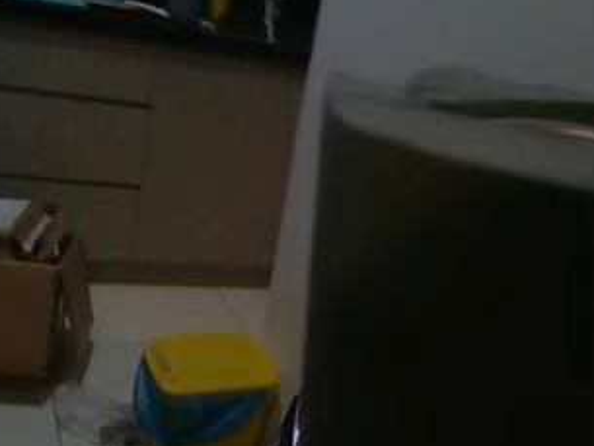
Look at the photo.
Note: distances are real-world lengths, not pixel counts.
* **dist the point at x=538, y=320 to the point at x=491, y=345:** 5 mm
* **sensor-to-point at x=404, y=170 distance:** 74 mm
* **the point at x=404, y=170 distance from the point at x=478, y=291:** 13 mm
